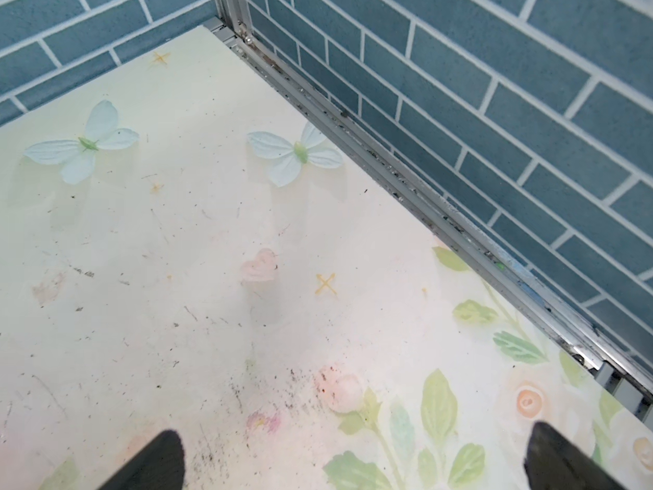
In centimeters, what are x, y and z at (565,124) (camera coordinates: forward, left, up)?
(26.4, -18.8, 8.9)

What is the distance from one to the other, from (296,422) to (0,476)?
228 mm

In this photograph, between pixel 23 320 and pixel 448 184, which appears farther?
pixel 448 184

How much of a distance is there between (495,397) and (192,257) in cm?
31.0

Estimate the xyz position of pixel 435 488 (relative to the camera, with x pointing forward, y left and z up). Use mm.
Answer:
(275, -87, -181)

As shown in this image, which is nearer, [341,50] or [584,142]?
[584,142]

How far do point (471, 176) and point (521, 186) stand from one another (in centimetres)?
5.7

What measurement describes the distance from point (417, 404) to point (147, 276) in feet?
0.910

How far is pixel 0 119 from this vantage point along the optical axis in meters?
0.463

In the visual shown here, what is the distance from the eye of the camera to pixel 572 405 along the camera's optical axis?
11.68 inches

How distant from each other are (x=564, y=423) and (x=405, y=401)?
0.452 ft

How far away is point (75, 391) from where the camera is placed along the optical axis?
12.31 inches

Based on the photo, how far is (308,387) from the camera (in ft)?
1.015

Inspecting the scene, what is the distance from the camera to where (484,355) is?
317mm

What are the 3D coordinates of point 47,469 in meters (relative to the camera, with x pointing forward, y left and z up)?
(0.289, 0.216, -0.163)

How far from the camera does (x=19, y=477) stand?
0.288 meters

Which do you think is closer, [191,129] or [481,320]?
[481,320]

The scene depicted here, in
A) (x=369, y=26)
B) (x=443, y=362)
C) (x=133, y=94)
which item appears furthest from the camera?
(x=133, y=94)

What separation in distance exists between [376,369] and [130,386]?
212mm

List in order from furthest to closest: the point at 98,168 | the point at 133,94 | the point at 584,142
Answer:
the point at 133,94, the point at 98,168, the point at 584,142

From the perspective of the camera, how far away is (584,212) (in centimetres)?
29.5

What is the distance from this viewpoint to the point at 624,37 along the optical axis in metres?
0.204

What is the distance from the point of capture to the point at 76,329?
0.335 meters
